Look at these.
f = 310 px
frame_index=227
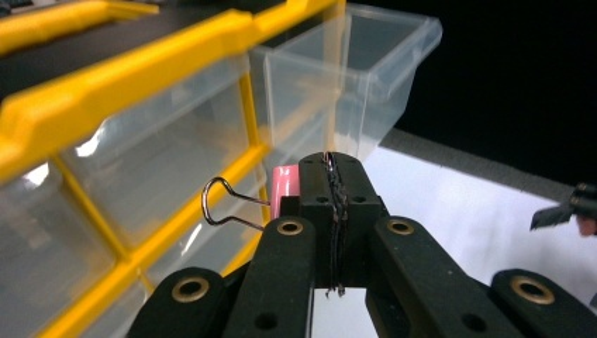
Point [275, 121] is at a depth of 23 centimeters.
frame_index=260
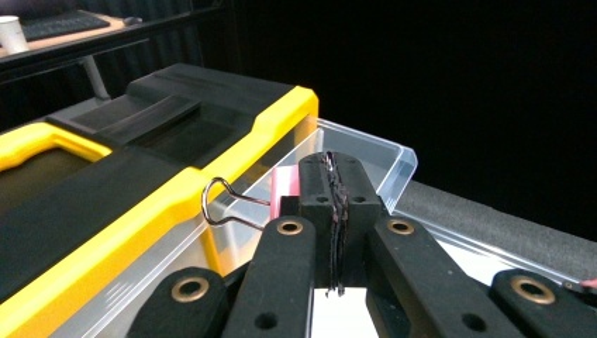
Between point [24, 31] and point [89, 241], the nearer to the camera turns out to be point [89, 241].
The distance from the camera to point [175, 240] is 16 centimeters.
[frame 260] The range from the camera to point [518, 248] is 121 centimeters.
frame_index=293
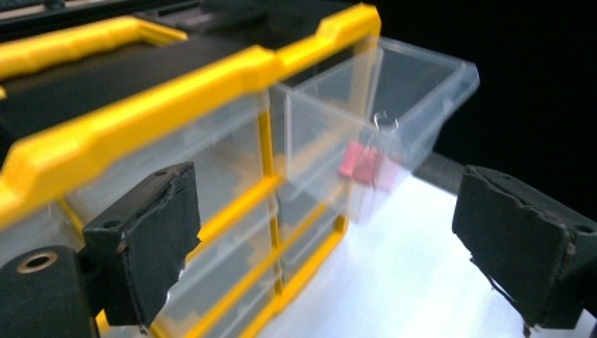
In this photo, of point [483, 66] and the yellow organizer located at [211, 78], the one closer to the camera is the yellow organizer located at [211, 78].
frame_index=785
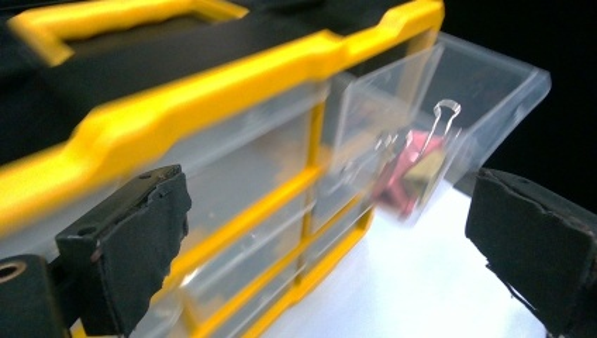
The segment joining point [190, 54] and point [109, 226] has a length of 11 centimeters.
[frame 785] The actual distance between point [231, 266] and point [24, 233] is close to 12 centimeters.
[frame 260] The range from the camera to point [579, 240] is 124 centimeters.
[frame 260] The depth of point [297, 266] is 6 centimeters.
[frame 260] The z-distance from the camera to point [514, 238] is 125 centimeters.
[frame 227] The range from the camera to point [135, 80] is 14 centimeters.
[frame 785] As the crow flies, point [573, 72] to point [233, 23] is 103 centimeters.
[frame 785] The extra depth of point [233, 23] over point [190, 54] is 3 centimeters.
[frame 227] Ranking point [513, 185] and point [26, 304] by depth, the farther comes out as point [513, 185].
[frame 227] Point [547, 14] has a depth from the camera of 94 centimeters.
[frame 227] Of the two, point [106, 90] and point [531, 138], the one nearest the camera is point [106, 90].
